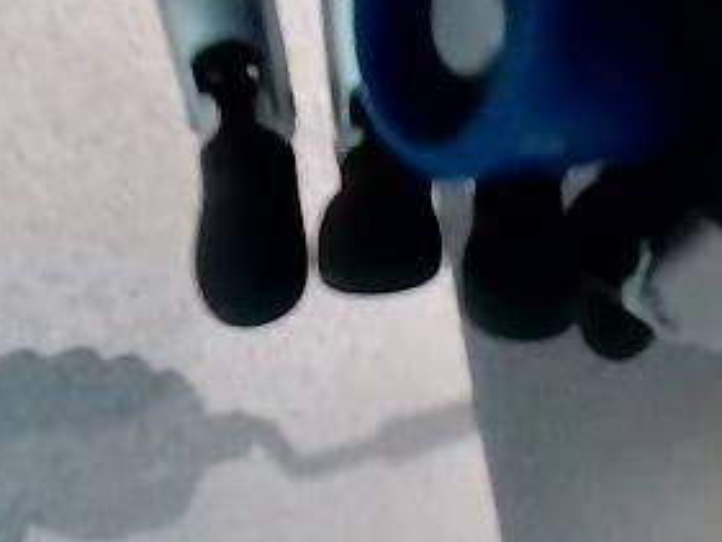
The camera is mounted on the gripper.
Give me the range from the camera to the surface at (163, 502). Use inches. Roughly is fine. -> 15 inches.
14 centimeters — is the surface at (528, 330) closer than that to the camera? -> Yes.
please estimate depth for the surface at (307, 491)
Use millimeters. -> 422 millimeters.
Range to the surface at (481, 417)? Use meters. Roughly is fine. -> 0.49 meters.
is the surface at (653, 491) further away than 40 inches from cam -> No.
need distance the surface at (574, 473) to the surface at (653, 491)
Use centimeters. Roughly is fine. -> 9 centimeters.
